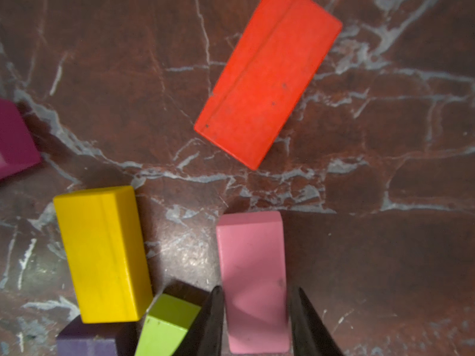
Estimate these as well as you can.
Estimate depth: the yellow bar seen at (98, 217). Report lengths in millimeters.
88mm or so.

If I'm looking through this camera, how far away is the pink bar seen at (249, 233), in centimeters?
About 8.6cm.

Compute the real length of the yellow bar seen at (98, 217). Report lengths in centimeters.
I'd guess 6.1cm.

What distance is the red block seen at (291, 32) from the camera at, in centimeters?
The depth is 7.4cm.

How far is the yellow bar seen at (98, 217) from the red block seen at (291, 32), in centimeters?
They're about 10.6cm apart.

